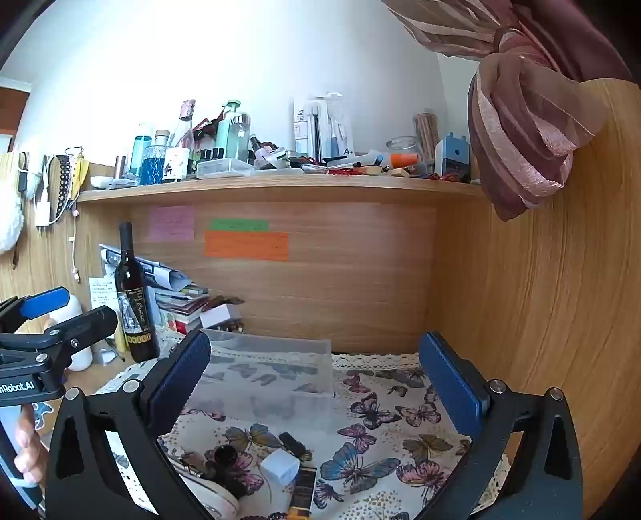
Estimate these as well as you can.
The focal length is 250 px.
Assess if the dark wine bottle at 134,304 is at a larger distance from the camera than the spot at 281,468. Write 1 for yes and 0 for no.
1
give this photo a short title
cluttered wooden desk and shelf
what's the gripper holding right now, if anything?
nothing, the jaws are open
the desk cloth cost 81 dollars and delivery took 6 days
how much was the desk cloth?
the desk cloth cost 81 dollars.
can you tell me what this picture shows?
open black and blue gripper jaws reach toward a desk with a butterfly-print cloth, under a wooden shelf crowded with bottles and small items.
